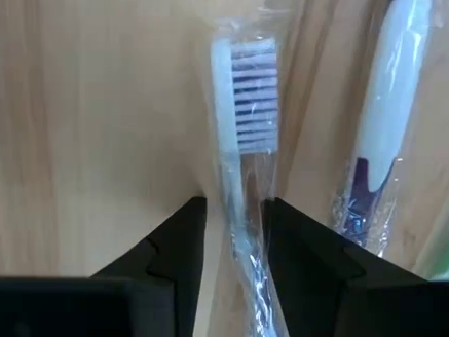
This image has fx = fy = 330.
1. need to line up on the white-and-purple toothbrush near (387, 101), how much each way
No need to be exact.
Slide 4 cm to the right and 4 cm up.
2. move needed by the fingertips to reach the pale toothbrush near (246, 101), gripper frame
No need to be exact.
0 cm to the right, 4 cm up and 1 cm back from the fingertips.
